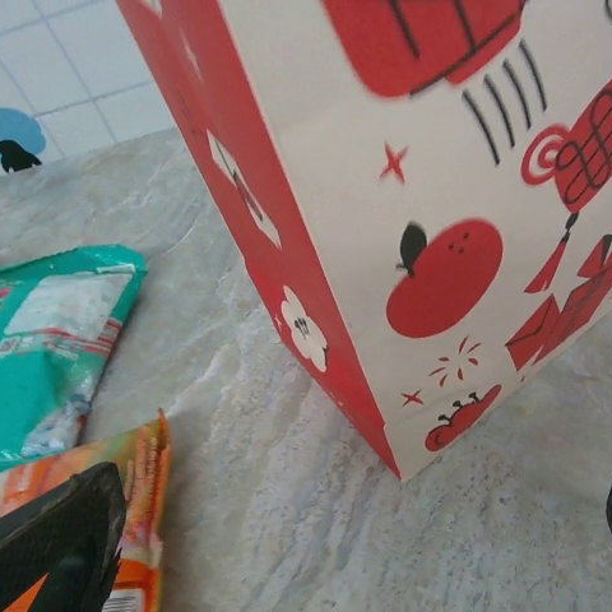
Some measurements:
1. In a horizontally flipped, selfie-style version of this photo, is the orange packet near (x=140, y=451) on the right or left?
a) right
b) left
a
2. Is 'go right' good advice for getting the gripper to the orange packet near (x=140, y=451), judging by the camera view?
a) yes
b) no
b
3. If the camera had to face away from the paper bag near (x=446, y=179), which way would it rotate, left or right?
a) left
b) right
a
